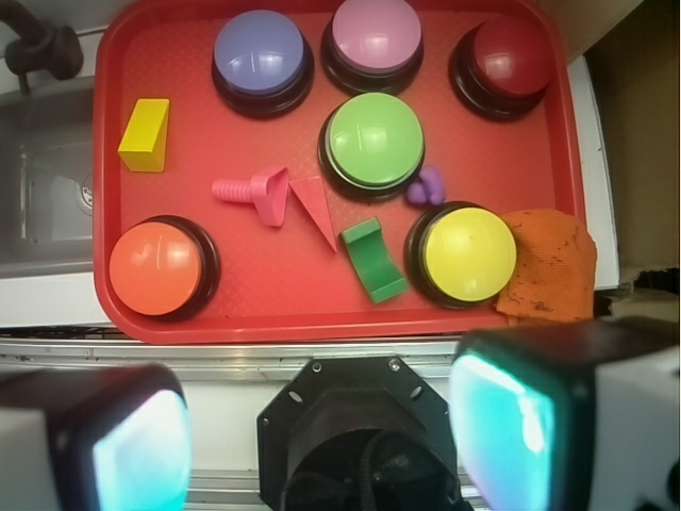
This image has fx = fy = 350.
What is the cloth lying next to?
The cloth is next to the yellow button.

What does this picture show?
A top-down view of a tray beside a sink, holding several colorful round push buttons, toy blocks, a toy screw, a small purple object and a cloth, with gripper parts at the bottom edge.

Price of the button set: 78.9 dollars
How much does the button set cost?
The button set costs 78.9 dollars.

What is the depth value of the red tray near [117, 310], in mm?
281

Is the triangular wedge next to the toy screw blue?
No, the triangular wedge is pinkish red.

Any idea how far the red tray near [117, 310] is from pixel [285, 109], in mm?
216

